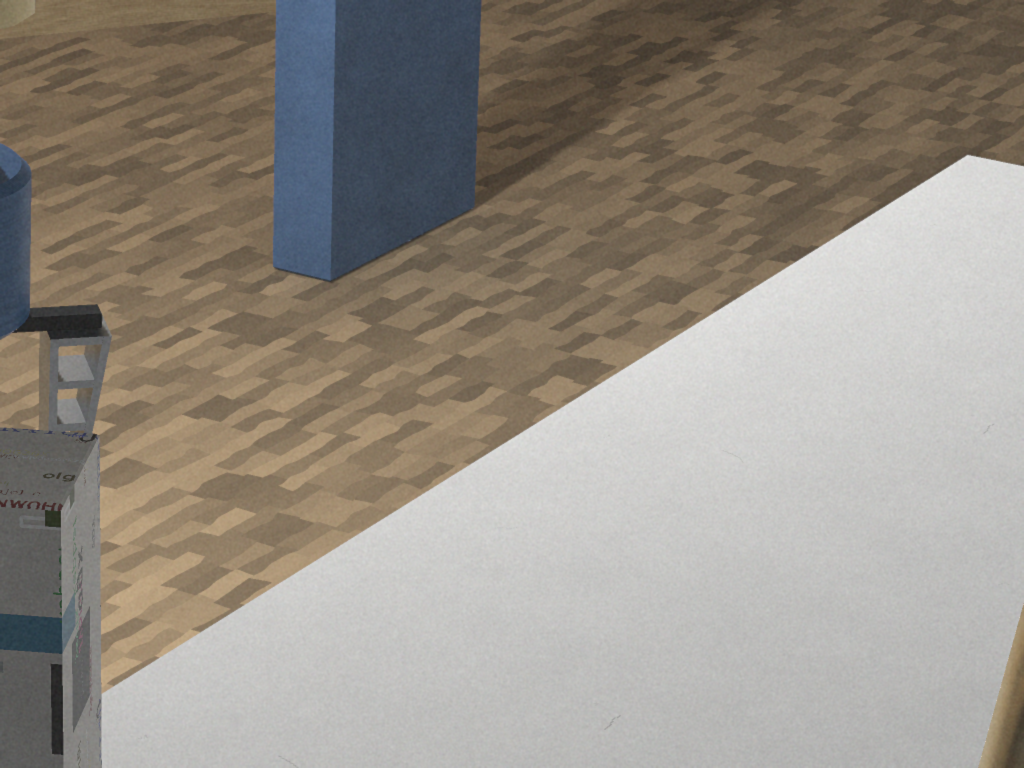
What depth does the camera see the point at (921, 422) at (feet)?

6.1

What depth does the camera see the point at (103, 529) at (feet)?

10.6

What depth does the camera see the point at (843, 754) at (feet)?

4.9

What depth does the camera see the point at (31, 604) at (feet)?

3.3

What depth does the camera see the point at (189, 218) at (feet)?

13.2

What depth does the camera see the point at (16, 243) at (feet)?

4.4

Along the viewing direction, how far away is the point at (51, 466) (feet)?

3.3

